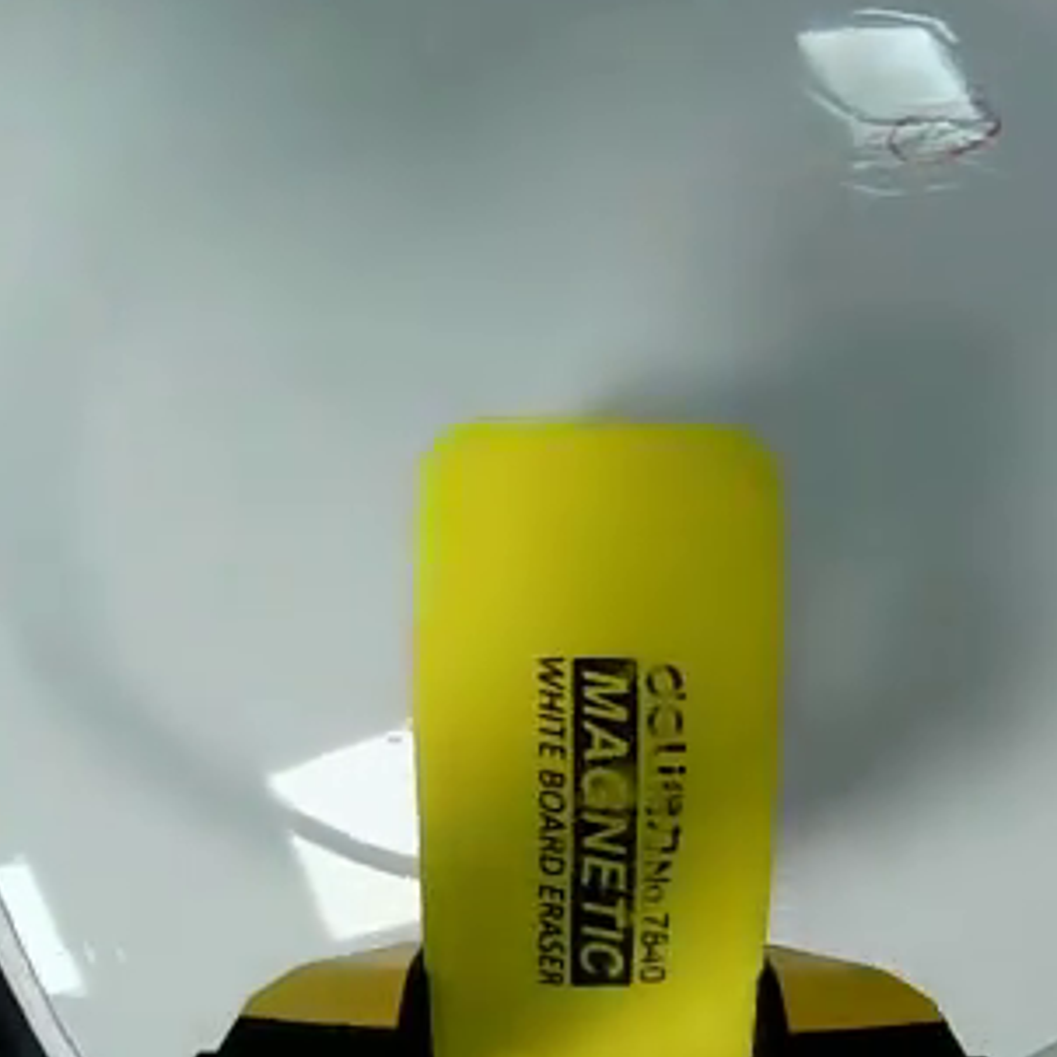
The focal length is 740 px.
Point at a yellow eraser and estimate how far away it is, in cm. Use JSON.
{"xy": [600, 558], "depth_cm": 8.8}
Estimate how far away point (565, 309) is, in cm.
15.4
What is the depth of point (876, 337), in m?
0.15
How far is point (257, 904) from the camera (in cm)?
16.3
